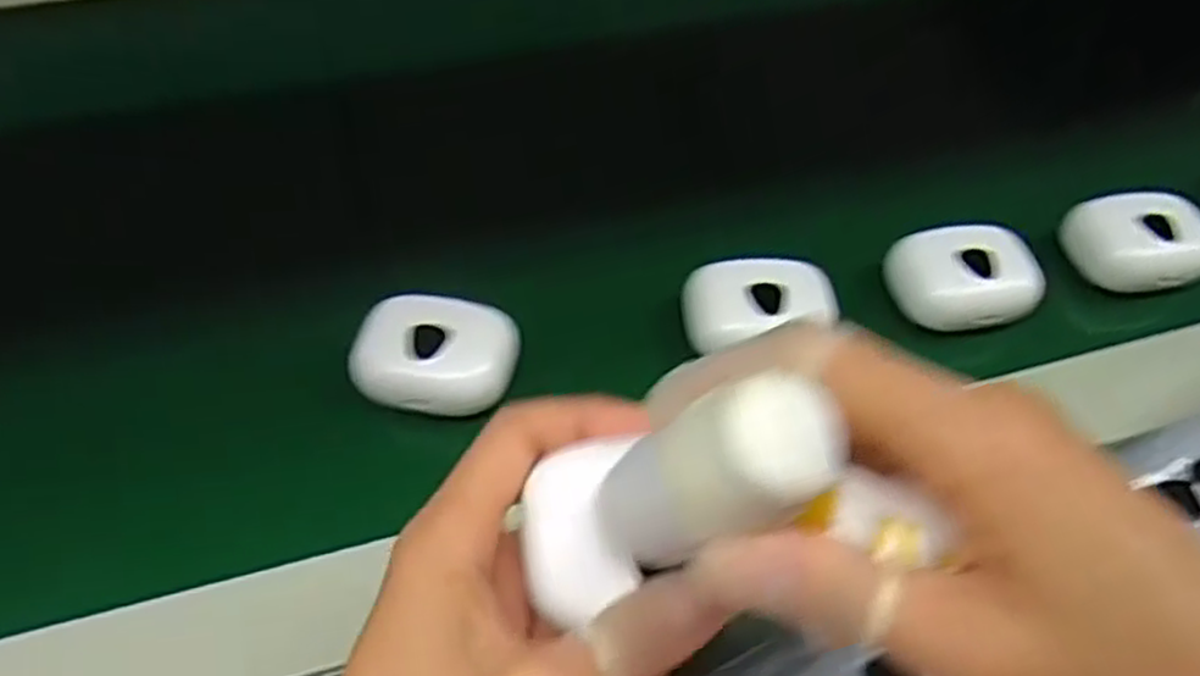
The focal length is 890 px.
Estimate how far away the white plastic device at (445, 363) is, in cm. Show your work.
Edges: (347, 358), (519, 358)
Real span ~ 6.7 cm
Span in pixels = 519 - 347 = 172 px
Distance = focal length * real span / span in pixels = 890 * 6.7 / 172 = 34.7 cm
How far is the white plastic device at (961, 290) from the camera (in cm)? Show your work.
Edges: (883, 278), (1045, 278)
Real span ~ 6.9 cm
Span in pixels = 1045 - 883 = 162 px
Distance = focal length * real span / span in pixels = 890 * 6.9 / 162 = 37.9 cm
